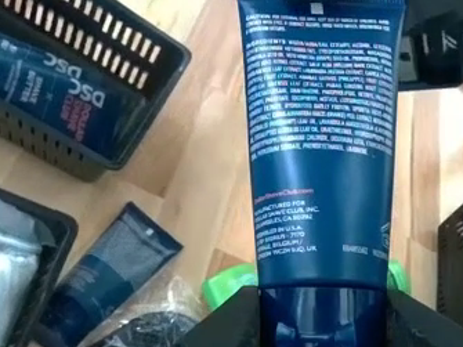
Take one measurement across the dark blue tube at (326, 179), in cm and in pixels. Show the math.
Physical size ~ 3.2 cm
Edges: (252, 178), (391, 181)
Size in pixels = sqrt((391 - 252)**2 + (181 - 178)**2) = 139 px
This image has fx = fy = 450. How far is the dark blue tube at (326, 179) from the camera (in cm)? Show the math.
Distance from the camera = focal length * physical size / size in pixels = 450 * 3.2 / 139 = 10.4 cm
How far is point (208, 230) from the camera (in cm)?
31.8
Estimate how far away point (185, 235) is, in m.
0.308
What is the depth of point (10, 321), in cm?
19.0
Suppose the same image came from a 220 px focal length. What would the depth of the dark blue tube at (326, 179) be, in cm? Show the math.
Distance from the camera = focal length * physical size / size in pixels = 220 * 3.2 / 139 = 5.1 cm
